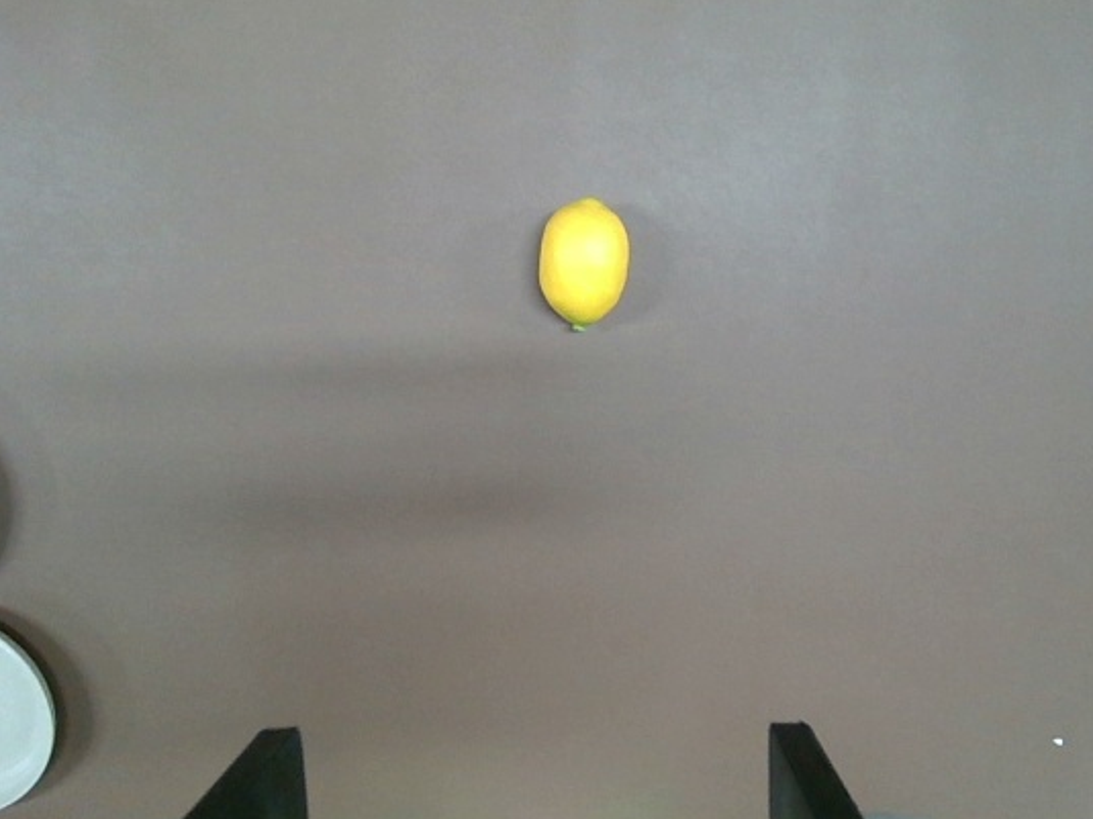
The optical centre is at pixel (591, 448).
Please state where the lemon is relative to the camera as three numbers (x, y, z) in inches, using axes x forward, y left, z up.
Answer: [21.0, 0.2, 5.5]
